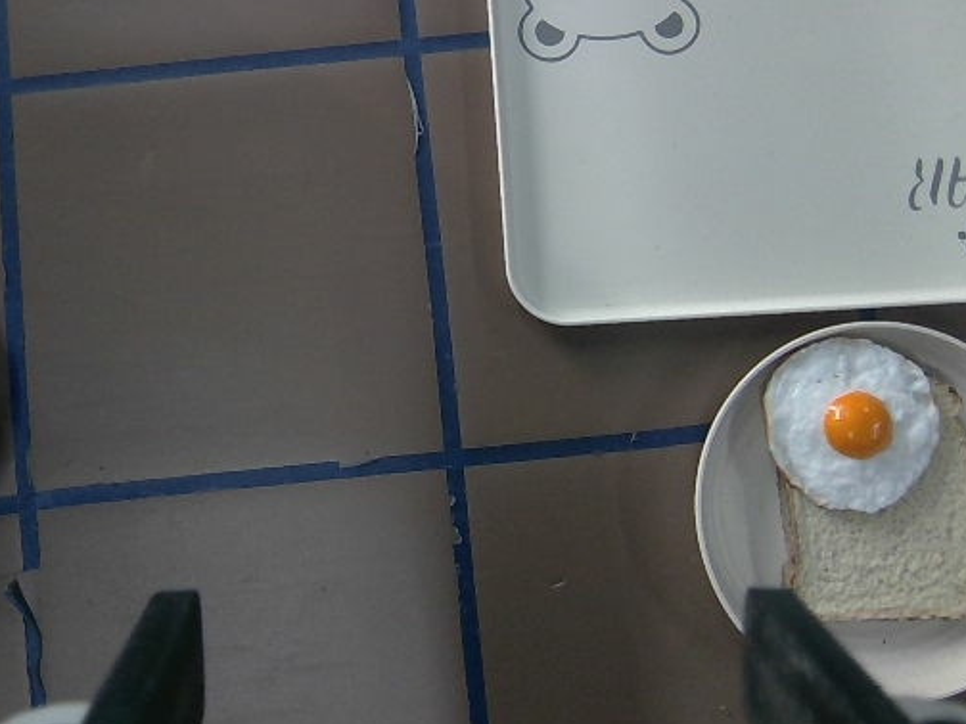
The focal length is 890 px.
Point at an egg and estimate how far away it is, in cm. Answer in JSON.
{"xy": [853, 416], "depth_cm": 46.0}
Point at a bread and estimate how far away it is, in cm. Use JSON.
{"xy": [913, 560], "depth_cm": 47.0}
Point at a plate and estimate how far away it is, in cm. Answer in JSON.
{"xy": [930, 659], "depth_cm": 47.1}
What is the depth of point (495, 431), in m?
0.50
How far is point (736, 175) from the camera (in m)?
0.51
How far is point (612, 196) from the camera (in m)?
0.51
